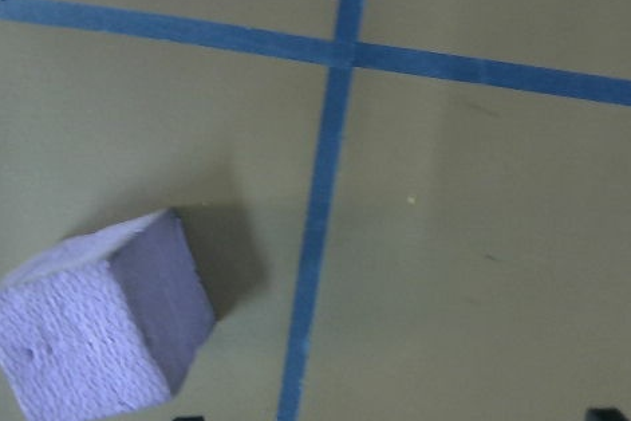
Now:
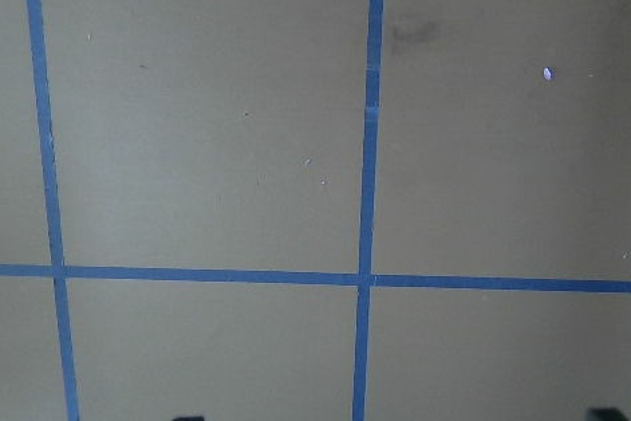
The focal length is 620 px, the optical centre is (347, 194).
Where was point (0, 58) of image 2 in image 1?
[257, 210]
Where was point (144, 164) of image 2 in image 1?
[451, 398]
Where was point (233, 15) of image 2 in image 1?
out of view
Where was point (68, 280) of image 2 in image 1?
out of view
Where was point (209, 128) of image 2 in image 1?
[575, 361]
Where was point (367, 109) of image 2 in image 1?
out of view
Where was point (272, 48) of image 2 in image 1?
out of view
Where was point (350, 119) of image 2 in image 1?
out of view
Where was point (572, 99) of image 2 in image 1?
out of view
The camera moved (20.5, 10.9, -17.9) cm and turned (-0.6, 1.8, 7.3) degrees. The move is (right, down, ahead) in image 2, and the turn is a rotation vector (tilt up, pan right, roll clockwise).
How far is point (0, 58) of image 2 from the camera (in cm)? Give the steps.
Match in image 1: (257, 210)
Lens distortion: small
Corrected for the turn = (257, 210) rotated by (0.6, -1.8, -7.3) degrees = (239, 216)
Disparity in x = 239 - 0 = 239 px
Pixels from centre = 239 - 347 = -108 px
Depth = (focal length * move right - pixels from centre * move ahead) / disparity = (620 * 20.5 - (-108) * (-17.9)) / 239 = (12710 - 1933.2) / 239 = 10776.8 / 239 = 45.1 cm
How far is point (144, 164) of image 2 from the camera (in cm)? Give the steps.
Match in image 1: (451, 398)
Lens distortion: small
Corrected for the turn = (451, 398) rotated by (0.6, -1.8, -7.3) degrees = (455, 376)
Disparity in x = 455 - 144 = 311 px
Pixels from centre = 455 - 347 = 108 px
Depth = (focal length * move right - pixels from centre * move ahead) / disparity = (620 * 20.5 - 108 * (-17.9)) / 311 = (12710 - (-1933.2)) / 311 = 14643.2 / 311 = 47.1 cm
